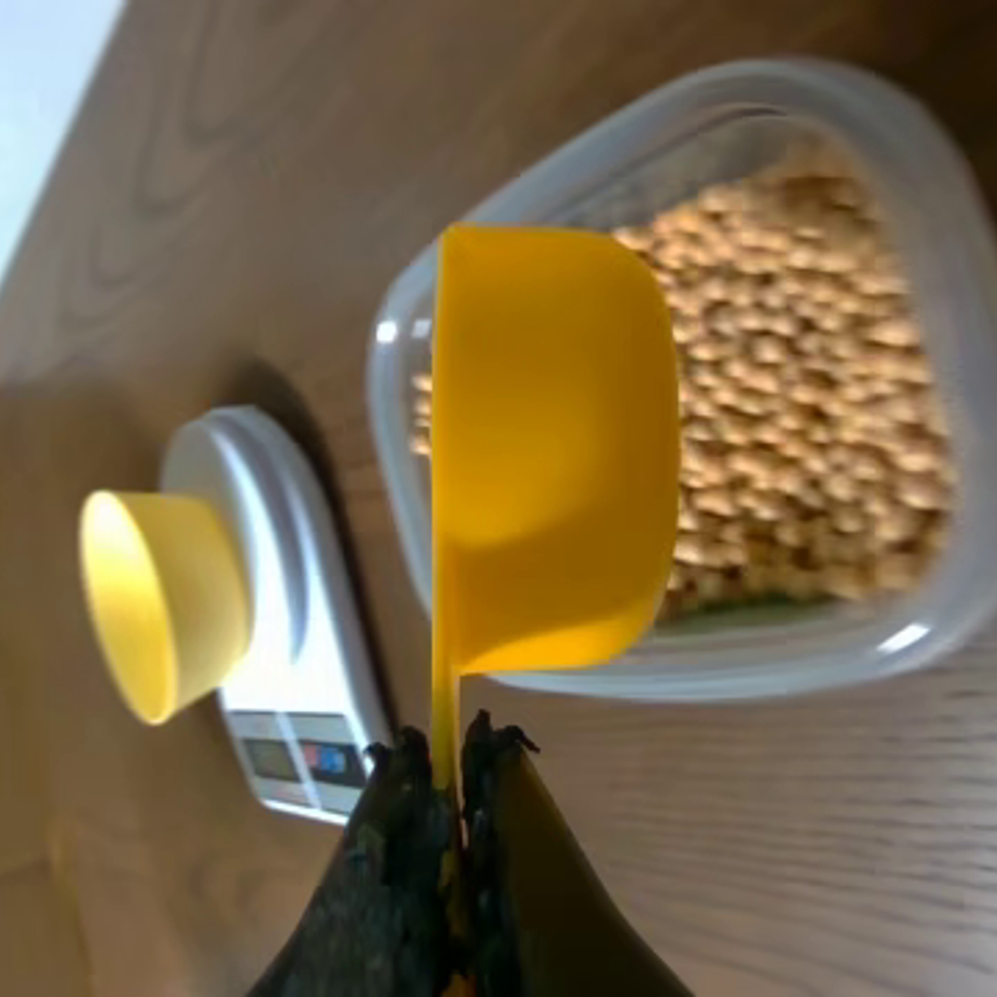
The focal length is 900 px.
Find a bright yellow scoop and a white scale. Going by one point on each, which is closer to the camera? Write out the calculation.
Bright yellow scoop: pixel (552, 333), depth: about 10.2 cm
White scale: pixel (306, 718), depth: about 45.0 cm
Comparison: 10.2 < 45.0
Closer to the camera: bright yellow scoop
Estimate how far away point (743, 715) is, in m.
0.267
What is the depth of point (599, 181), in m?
0.189
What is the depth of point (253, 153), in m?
0.436
